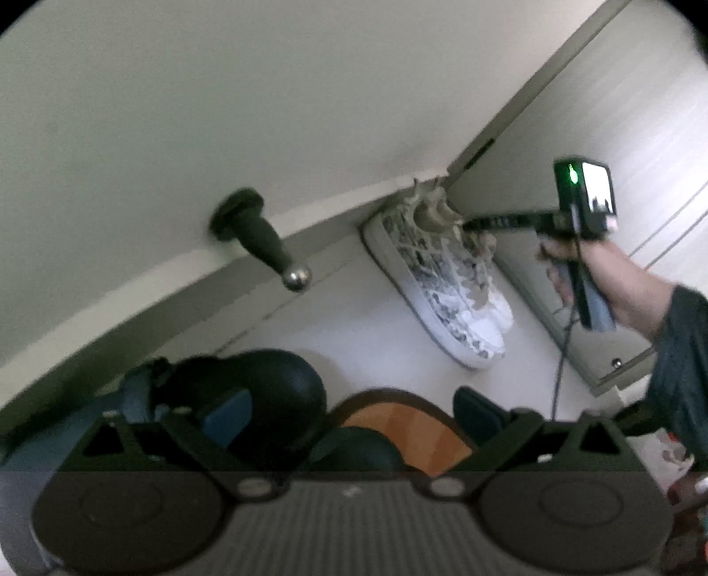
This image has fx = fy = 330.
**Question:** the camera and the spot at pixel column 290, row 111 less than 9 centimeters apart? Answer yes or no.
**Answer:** no

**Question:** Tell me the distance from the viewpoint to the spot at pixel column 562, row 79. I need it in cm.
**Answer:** 47.2

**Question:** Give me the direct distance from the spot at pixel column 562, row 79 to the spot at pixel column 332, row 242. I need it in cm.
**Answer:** 66.4

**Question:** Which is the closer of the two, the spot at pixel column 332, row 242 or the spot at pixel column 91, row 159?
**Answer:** spot at pixel column 91, row 159

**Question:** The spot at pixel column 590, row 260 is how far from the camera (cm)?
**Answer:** 23.7

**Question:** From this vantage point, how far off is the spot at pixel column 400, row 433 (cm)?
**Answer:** 30.3

